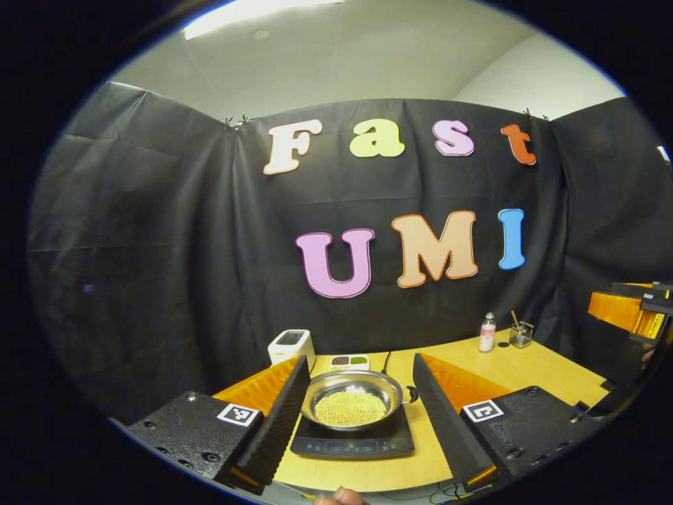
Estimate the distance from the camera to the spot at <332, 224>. roughly 85.5 centimeters
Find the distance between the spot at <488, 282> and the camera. roughly 77.3 centimeters
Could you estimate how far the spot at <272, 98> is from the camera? roughly 128.7 centimeters
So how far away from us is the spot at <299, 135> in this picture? roughly 87.4 centimeters
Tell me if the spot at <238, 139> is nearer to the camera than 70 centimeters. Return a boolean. false
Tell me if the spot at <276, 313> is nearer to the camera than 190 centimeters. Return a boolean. true
